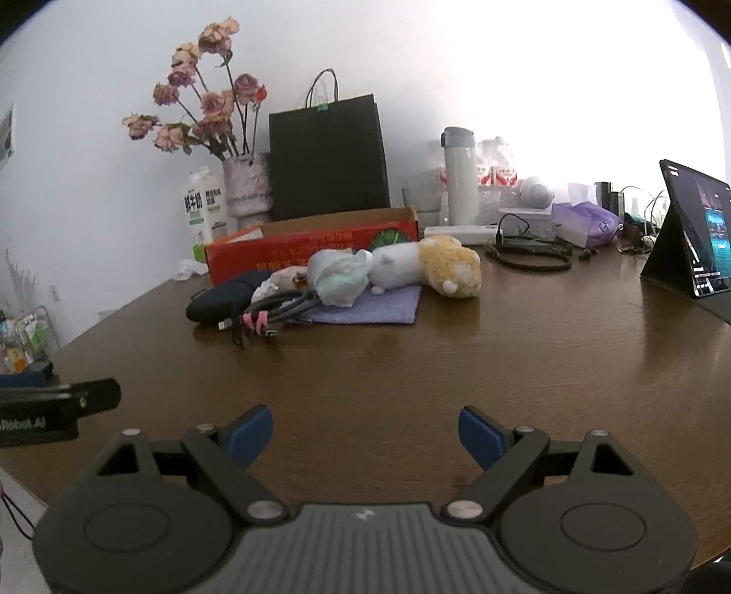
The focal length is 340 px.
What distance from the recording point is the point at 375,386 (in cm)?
23.8

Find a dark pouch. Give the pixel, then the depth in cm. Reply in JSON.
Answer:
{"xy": [219, 295], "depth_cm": 37.7}

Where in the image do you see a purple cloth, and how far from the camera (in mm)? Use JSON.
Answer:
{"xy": [375, 304], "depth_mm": 360}

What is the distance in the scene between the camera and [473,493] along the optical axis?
0.062 metres

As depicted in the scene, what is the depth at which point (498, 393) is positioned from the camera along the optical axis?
215mm

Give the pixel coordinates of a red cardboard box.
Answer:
(315, 249)

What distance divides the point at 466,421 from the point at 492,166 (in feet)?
2.409

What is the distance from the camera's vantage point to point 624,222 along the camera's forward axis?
2.069 feet

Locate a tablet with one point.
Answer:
[695,229]

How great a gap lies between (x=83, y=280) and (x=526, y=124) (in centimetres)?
167.2

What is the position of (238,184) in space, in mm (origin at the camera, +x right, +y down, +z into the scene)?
(-302, -337, 700)

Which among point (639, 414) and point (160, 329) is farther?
point (160, 329)

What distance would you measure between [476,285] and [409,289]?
3.14 inches

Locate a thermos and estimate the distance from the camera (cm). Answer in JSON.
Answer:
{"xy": [459, 176], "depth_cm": 60.4}

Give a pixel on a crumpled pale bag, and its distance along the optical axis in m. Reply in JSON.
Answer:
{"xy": [341, 274], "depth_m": 0.339}

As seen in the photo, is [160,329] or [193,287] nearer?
[160,329]

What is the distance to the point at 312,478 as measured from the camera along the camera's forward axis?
0.552 ft

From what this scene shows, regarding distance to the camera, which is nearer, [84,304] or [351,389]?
[351,389]

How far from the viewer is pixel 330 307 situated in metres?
0.360

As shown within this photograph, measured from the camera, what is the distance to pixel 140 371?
0.292 metres

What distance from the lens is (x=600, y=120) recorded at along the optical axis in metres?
0.590

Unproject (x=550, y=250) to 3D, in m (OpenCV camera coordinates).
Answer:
(0.311, -0.134, 0.510)

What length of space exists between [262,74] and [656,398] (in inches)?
39.27
